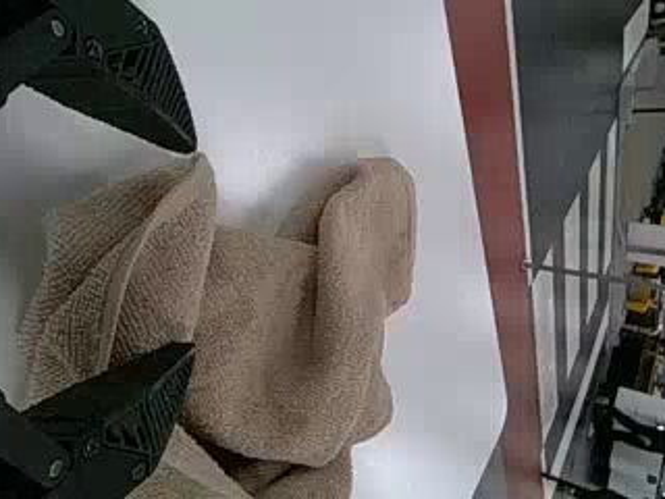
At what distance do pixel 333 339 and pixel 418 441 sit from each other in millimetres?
303

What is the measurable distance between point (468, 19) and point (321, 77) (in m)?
2.19

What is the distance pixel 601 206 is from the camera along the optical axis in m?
5.36

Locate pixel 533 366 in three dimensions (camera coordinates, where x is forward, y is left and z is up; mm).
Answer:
(3918, -1805, -1058)

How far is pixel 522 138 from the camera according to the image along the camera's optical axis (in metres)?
2.94

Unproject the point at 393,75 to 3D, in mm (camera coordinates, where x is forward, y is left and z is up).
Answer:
(351, -49, 137)

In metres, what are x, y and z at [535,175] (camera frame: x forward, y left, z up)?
(3.260, -1.519, 0.554)

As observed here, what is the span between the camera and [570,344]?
5.01 metres

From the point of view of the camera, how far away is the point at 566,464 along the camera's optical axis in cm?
582.0

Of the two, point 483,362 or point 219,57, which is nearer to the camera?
point 219,57

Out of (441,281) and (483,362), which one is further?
(483,362)

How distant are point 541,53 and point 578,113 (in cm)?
132.5

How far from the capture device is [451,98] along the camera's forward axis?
42.2cm

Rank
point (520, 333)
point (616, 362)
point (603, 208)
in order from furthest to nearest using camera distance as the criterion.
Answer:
point (616, 362), point (603, 208), point (520, 333)

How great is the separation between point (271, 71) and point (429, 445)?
16.82 inches

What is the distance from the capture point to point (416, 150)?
390 mm

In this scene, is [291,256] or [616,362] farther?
[616,362]

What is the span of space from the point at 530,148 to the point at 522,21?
84.5cm

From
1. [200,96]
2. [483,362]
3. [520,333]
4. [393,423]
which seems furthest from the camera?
[520,333]

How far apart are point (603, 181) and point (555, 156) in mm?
2173

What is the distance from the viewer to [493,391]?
0.62m

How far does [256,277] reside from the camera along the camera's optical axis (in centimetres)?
23.5

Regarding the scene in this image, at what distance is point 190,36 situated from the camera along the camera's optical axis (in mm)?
226
